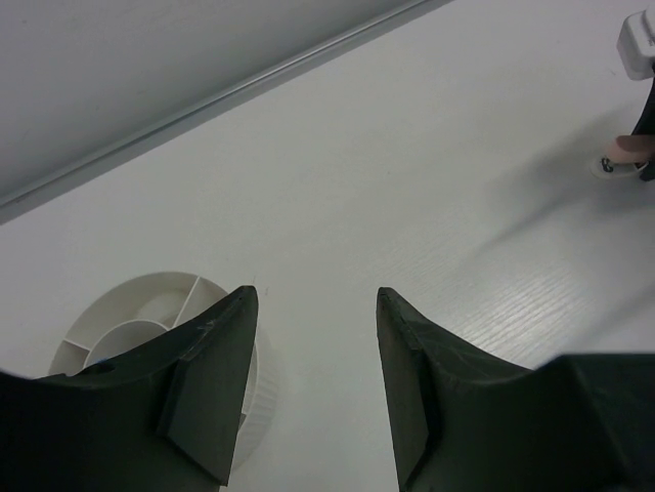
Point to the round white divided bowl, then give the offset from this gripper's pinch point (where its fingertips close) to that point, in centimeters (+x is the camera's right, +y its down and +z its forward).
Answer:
(143,282), offset (-13.0, 0.6, 14.0)

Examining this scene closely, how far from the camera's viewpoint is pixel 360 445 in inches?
12.37

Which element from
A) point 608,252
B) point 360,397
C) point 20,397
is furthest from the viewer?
point 608,252

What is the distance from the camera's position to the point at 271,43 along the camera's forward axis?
50.8cm

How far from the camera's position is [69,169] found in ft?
1.554

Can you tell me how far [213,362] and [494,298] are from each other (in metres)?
0.312

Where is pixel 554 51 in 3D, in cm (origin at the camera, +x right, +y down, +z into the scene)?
(26.8, -23.9, 47.4)

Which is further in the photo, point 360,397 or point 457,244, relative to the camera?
point 457,244

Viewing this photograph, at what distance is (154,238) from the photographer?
40.8 cm

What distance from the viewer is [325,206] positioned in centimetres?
40.8

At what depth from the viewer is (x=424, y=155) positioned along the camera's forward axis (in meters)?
0.425

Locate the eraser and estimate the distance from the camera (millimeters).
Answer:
(624, 152), 376 millimeters

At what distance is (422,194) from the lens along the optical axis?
1.329 ft

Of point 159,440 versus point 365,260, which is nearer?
point 159,440

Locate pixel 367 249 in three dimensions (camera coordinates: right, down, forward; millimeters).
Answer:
(36, -2, 384)

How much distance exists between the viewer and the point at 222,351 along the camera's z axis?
0.342 feet

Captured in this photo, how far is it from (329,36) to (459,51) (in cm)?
17.5

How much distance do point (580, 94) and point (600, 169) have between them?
102 millimetres

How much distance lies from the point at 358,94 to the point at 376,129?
56 millimetres
